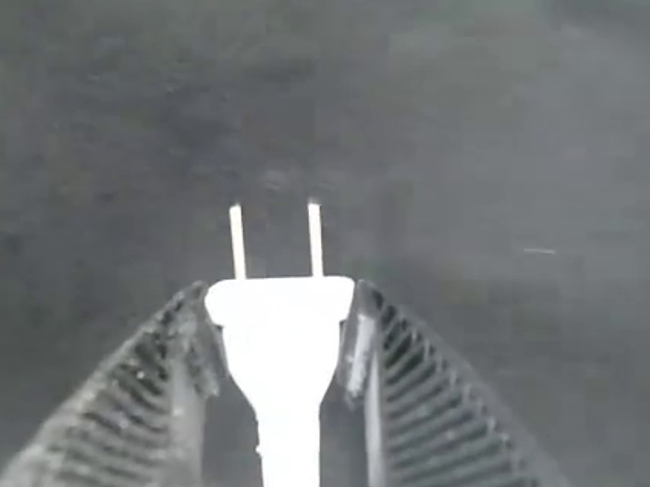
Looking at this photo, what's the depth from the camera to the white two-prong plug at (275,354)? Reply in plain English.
Estimated at 121 mm.
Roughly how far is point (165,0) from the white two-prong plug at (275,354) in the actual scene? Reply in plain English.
Looks like 70 mm.
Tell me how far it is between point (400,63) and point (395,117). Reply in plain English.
Estimated: 10 mm.
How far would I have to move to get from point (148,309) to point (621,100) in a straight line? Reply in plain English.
About 102 mm.
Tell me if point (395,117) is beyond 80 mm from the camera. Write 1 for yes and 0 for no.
1
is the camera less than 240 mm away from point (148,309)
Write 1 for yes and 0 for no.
1
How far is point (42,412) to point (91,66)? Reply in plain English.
Estimated: 71 mm.
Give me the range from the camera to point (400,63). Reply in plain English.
134 mm from the camera.
